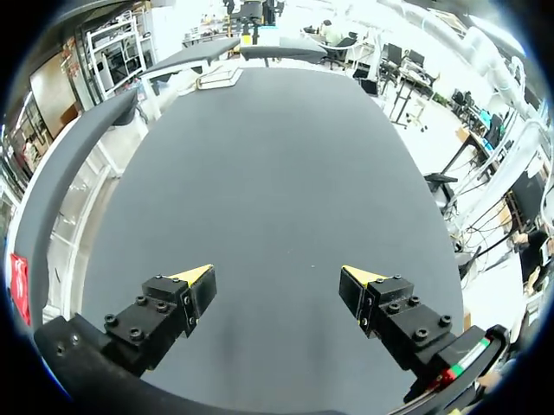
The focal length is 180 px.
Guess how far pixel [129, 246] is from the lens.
224mm.
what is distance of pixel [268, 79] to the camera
564mm.
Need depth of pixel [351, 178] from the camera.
310mm.
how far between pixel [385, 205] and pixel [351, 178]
79mm.
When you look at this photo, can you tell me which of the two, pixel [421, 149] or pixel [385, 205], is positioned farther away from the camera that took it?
Pixel [421, 149].
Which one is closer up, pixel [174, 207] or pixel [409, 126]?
Pixel [174, 207].
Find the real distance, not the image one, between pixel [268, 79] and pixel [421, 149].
2239mm.
